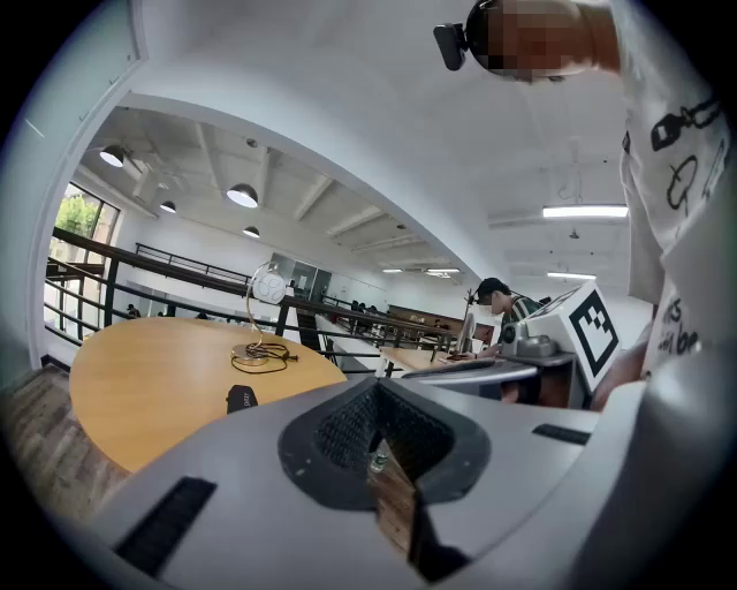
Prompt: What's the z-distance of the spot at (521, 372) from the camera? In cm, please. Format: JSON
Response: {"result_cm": 9.0}

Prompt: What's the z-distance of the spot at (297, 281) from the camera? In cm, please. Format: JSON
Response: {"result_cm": 640.3}

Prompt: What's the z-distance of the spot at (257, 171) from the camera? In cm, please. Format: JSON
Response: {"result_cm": 328.9}

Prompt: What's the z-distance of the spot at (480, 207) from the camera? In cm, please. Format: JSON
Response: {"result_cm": 289.1}

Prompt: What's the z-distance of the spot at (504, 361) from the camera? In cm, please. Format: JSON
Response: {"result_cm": 13.2}

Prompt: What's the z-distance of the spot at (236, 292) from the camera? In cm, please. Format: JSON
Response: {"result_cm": 104.1}

